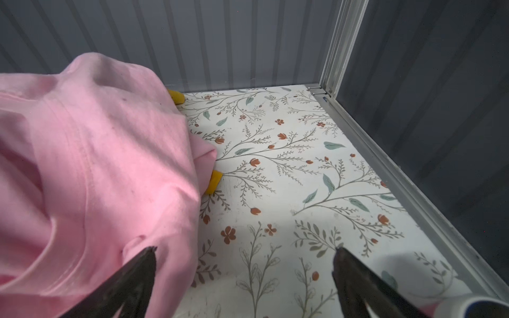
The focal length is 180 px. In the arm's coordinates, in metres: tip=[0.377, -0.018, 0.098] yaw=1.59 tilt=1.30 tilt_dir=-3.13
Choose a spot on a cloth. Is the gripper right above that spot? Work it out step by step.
Cloth: at (106, 166)
Where the gripper would land: (245, 300)
Offset right in the picture ≈ -0.089 m
Offset up in the picture ≈ 0.047 m
Picture right, in the arm's axes = (cos(yaw), sin(yaw)) = (cos(1.59), sin(1.59)) = (-0.019, 1.000)
Picture up, in the arm's axes = (-sin(yaw), cos(yaw)) = (-1.000, -0.019)
Move = offset right * picture right + offset up * picture up = -0.089 * (-0.019, 1.000) + 0.047 * (-1.000, -0.019) = (-0.045, -0.090) m
Target = tip + move = (0.377, -0.018) + (-0.045, -0.090) = (0.332, -0.108) m
Length of the move = sqrt((-0.045)^2 + (-0.090)^2) = 0.101 m
Lined up (within 0.02 m)? 0.101 >= 0.02, so no
